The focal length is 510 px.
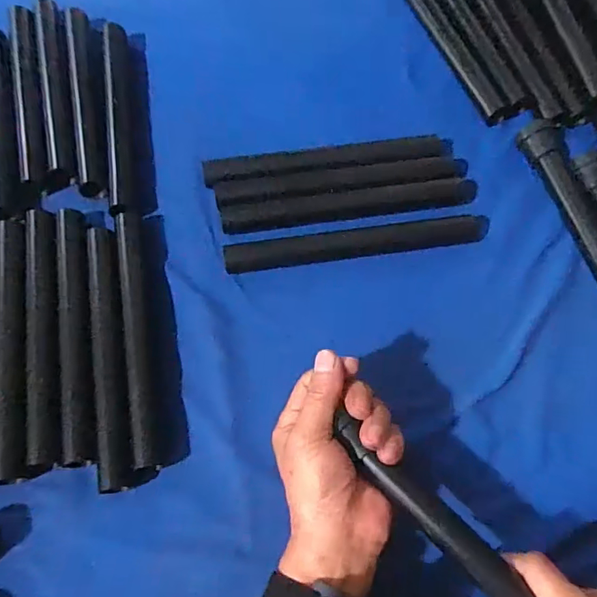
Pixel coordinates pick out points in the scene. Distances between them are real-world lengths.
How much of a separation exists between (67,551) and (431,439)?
0.922 feet

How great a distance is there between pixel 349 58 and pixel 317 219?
20.9 cm

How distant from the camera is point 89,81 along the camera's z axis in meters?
0.547

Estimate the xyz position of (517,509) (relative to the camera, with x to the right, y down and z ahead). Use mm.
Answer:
(164, 159, 357)

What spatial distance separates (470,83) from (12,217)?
0.458 m

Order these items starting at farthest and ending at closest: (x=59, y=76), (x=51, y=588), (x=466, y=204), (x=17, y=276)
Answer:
1. (x=59, y=76)
2. (x=466, y=204)
3. (x=17, y=276)
4. (x=51, y=588)

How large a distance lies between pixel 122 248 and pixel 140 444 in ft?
0.572

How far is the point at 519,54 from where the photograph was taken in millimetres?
540

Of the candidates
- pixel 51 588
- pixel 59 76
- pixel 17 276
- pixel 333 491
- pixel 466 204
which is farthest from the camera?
pixel 59 76

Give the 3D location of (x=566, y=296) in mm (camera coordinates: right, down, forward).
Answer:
(235, -1, 432)

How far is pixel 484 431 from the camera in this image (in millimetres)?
387

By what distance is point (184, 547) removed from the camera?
0.358 m

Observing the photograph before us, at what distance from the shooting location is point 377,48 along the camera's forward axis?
578 mm

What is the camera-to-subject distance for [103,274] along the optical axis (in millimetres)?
444

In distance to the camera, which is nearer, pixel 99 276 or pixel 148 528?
pixel 148 528

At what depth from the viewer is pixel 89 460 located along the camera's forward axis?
0.376 metres

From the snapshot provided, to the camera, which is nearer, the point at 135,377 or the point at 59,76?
the point at 135,377

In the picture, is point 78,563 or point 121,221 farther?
point 121,221

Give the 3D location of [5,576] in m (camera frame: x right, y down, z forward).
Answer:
(-0.206, 0.198, 0.354)

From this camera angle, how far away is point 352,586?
11.68 inches

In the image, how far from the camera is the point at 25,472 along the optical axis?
0.376 m

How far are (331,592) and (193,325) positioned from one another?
0.239m

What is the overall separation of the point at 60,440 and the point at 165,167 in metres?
0.269
